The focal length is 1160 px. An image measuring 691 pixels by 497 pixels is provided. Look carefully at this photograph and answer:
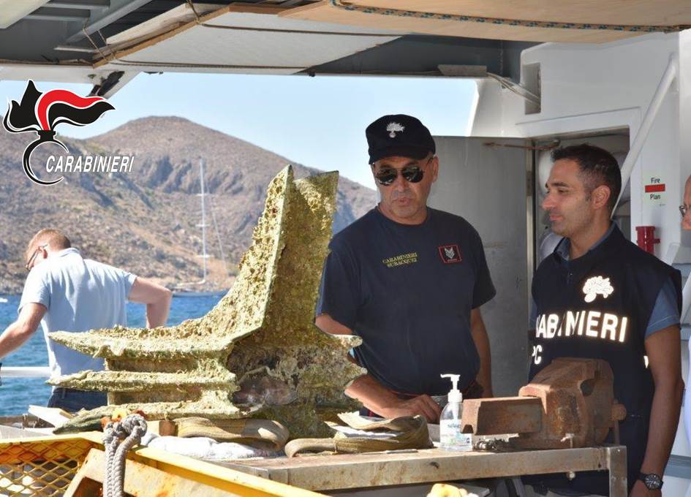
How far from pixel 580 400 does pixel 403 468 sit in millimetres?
688

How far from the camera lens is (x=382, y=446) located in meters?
3.32

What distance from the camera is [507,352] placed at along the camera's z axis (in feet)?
24.4

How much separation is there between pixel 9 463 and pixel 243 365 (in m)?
0.74

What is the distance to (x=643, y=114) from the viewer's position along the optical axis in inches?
246

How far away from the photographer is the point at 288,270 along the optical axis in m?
3.44

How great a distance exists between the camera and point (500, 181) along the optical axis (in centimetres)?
757

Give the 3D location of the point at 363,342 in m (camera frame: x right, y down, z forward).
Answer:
(0.07, 0.38, 4.69)

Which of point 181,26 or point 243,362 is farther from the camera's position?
point 181,26

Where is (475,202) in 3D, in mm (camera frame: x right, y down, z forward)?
(847, -302, 7570)

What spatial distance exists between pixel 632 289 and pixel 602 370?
1.82 ft

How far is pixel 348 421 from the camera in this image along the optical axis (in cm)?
364

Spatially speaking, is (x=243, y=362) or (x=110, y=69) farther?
(x=110, y=69)

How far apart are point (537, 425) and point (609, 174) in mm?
1220

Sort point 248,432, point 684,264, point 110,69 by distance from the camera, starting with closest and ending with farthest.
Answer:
point 248,432 < point 684,264 < point 110,69

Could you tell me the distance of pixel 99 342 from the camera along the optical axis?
3.58 m

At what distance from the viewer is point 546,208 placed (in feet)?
14.2

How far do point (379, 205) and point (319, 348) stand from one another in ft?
5.03

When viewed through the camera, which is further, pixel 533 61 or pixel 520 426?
pixel 533 61

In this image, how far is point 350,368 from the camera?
346 cm

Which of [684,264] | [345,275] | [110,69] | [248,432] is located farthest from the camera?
[110,69]

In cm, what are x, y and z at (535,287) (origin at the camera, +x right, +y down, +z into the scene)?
(74, 15, 454)

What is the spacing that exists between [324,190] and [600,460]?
1.15 meters
